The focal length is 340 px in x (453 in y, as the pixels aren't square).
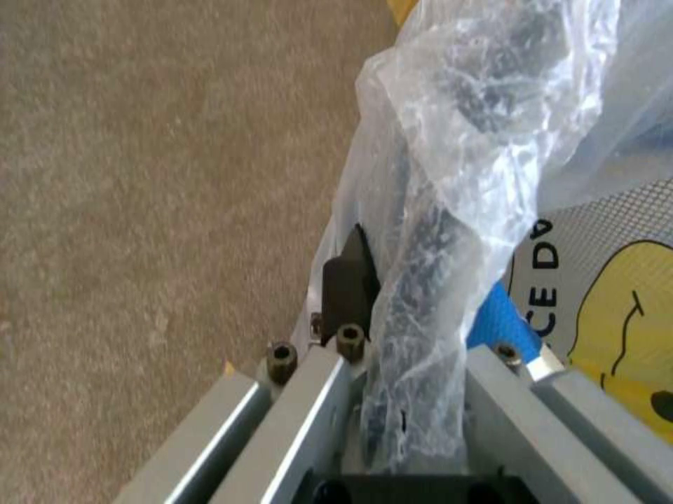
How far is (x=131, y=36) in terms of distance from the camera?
378 mm

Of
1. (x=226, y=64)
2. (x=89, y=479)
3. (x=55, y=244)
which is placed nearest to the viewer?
(x=89, y=479)

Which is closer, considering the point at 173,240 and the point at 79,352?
the point at 79,352

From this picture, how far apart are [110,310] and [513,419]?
0.337 m

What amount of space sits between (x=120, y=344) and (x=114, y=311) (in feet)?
0.076

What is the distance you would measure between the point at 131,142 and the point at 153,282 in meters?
0.117

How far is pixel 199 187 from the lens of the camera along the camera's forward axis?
1.169 feet

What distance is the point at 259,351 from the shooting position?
333 millimetres

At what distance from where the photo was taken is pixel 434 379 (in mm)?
86

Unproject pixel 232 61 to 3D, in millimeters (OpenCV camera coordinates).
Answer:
(-122, -172, 404)

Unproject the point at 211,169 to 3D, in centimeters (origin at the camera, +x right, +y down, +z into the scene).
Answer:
(-13.3, -6.9, 36.5)

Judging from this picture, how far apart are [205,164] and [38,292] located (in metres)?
0.170

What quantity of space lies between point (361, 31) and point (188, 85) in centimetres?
23.2

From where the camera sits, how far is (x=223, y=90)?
1.286 ft

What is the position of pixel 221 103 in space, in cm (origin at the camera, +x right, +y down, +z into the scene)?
(-12.9, -13.0, 38.8)

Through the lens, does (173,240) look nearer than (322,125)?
Yes

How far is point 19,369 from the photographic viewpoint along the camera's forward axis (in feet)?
0.913

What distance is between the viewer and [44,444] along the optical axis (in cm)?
27.0

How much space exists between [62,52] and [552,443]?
476mm

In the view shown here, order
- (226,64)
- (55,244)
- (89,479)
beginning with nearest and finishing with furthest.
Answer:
1. (89,479)
2. (55,244)
3. (226,64)

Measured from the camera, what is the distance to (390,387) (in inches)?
3.48

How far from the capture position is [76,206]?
1.052 ft

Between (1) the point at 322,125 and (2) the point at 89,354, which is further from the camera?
(1) the point at 322,125
